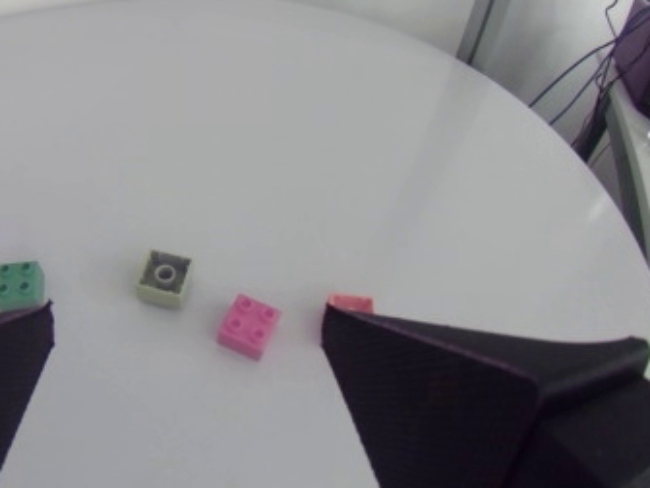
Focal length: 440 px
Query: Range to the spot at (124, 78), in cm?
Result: 42.5 cm
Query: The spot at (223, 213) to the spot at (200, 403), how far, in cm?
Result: 15.4 cm
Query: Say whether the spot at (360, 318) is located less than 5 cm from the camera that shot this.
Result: no
